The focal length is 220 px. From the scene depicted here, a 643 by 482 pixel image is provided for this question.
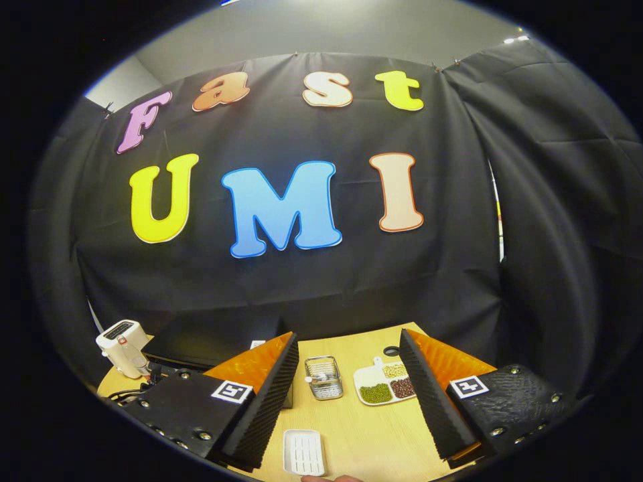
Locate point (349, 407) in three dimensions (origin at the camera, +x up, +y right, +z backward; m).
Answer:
(-0.411, 0.047, -0.330)

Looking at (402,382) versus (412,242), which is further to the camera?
(412,242)

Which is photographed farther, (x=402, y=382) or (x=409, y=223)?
(x=409, y=223)

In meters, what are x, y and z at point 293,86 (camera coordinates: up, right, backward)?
(0.624, -0.122, -0.573)

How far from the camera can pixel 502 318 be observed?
22.00 inches

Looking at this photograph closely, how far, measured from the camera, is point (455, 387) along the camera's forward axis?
0.175 feet

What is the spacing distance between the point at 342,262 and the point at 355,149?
0.400 m

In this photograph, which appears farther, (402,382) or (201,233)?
(201,233)

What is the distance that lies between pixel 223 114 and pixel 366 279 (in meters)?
0.800

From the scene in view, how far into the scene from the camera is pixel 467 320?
0.614 meters

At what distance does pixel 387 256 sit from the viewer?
0.645 m

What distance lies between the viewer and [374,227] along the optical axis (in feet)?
2.085

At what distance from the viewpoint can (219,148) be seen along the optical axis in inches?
22.54

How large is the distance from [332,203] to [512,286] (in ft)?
2.405

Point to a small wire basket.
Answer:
(323, 378)

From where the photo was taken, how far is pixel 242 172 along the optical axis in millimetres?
589

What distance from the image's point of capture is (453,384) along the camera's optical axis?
56mm

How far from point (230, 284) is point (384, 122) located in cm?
78.4
